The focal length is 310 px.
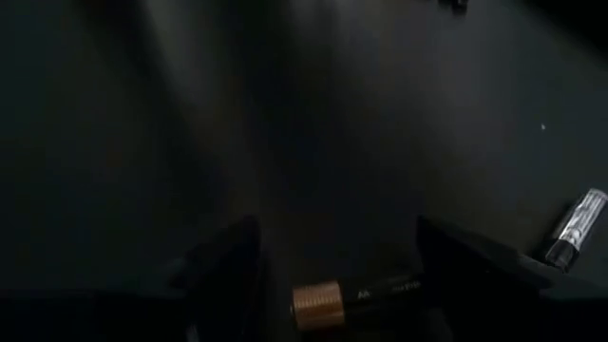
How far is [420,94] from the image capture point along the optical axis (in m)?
0.18

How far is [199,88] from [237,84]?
2.2cm

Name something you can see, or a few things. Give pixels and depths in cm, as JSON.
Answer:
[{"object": "copper-ended battery", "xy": [356, 299], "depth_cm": 10.5}, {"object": "silver-and-black battery", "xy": [574, 228], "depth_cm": 12.3}]

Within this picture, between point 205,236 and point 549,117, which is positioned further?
point 549,117

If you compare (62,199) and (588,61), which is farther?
(588,61)

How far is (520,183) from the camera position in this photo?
141mm

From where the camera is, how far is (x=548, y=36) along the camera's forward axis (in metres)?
0.21

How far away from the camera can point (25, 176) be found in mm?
144

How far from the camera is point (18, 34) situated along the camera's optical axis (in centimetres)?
21.2

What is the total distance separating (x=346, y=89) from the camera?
0.584ft

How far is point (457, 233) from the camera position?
8.6cm

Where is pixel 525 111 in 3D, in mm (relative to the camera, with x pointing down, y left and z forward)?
(-33, -120, 168)

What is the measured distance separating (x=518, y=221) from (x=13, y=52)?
30.6cm

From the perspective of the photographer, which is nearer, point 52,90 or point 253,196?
point 253,196

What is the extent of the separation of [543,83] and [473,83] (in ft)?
0.14

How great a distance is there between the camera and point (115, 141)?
157 mm

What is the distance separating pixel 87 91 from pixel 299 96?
0.12 metres

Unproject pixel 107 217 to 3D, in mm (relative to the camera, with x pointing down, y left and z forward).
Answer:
(19, 86, 132)
